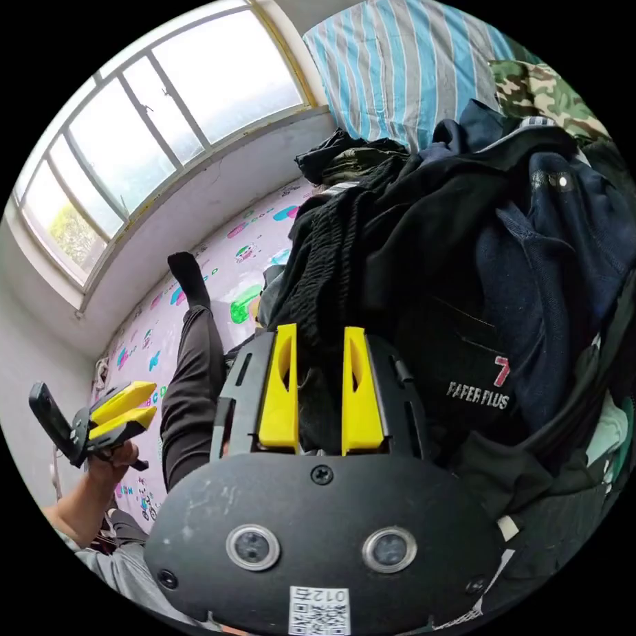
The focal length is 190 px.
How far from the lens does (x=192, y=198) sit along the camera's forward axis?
1.02 m

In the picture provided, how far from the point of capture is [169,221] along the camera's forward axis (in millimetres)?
1028

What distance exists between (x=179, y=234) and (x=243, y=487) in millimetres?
1613

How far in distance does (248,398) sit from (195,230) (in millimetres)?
1557

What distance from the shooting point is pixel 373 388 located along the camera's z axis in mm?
75

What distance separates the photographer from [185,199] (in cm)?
99.7

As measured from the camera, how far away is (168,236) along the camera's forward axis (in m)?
1.09

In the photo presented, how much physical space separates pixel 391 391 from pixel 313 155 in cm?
92.5

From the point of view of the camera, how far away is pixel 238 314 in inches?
24.95

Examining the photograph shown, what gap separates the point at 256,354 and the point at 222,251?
1.06 metres

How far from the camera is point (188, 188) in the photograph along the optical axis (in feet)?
3.14

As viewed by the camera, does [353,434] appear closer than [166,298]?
Yes

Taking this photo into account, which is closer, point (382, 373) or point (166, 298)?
point (382, 373)

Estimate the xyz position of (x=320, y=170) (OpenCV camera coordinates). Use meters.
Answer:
(0.009, -0.642, 0.705)

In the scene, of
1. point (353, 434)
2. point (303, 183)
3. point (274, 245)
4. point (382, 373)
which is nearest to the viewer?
point (353, 434)

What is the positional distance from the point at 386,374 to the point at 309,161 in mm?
920

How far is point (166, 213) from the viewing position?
981mm

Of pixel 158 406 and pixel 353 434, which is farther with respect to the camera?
pixel 158 406

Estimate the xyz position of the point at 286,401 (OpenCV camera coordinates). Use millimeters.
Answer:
(-12, 32, 70)

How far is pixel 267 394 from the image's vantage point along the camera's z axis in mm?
72

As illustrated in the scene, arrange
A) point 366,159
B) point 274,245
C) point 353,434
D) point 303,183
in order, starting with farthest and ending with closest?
point 303,183, point 274,245, point 366,159, point 353,434

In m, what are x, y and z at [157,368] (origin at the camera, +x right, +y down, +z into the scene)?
(-0.731, 0.218, 0.674)

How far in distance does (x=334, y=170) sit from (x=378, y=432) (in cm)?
88.6
